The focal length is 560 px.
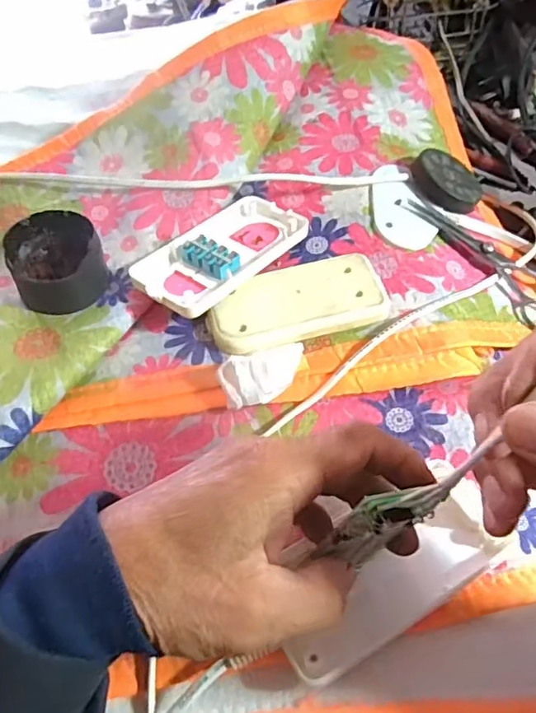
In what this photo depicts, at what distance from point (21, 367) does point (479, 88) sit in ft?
1.720

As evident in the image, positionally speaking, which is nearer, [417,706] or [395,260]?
[417,706]

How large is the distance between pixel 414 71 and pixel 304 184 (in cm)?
18.2

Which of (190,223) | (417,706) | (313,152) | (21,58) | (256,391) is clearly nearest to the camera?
(417,706)

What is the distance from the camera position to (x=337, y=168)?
1.440 ft

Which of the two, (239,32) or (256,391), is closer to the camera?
(256,391)

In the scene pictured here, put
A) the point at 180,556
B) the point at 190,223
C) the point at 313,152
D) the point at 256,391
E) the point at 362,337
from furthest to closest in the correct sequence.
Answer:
the point at 313,152 → the point at 190,223 → the point at 362,337 → the point at 256,391 → the point at 180,556

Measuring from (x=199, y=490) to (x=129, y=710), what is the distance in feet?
0.412

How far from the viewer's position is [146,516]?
0.674 ft

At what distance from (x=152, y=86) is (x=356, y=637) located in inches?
16.15

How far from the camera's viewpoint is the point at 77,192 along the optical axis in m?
0.419

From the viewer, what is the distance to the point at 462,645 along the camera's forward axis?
10.40 inches

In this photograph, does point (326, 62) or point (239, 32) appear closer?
point (239, 32)

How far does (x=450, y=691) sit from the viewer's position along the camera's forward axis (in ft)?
0.839

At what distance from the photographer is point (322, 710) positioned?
0.249 metres

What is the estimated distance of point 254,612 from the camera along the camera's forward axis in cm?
19.3

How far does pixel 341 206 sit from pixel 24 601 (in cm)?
33.2

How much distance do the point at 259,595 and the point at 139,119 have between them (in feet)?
1.217

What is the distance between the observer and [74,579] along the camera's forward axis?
7.55 inches

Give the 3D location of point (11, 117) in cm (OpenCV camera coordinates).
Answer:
(-23.1, -21.6, 50.4)

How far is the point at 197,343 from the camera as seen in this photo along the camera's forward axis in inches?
14.18

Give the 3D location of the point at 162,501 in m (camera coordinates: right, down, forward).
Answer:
(-0.040, 0.054, 0.209)

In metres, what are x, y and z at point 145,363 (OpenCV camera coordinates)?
(-0.077, 0.004, 0.351)
